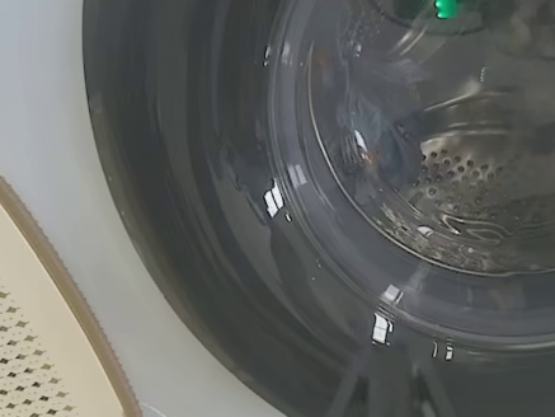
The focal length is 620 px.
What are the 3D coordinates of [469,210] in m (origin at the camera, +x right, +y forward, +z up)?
(0.129, 0.404, 0.000)

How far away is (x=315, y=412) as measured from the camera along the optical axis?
0.438 m

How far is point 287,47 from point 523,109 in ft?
0.489

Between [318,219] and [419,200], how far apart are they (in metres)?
0.070

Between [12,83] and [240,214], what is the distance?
181 mm

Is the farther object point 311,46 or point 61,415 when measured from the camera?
point 61,415

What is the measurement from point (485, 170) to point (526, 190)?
1.17 inches

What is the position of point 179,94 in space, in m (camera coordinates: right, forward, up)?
(-0.054, 0.394, 0.065)

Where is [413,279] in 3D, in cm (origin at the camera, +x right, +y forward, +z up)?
(9.6, 42.7, -5.0)

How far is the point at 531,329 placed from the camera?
39.8 centimetres

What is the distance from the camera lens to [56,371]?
51.1 cm

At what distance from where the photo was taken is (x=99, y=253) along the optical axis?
1.639ft

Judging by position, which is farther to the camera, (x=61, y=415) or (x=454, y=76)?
(x=61, y=415)

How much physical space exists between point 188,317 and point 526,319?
0.235 m

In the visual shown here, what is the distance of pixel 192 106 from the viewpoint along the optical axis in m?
0.396

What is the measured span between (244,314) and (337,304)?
2.48 inches

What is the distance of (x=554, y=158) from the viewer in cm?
37.4

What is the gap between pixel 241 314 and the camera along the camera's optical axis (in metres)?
0.428

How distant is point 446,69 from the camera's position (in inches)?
14.97

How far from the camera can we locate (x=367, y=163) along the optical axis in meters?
0.413
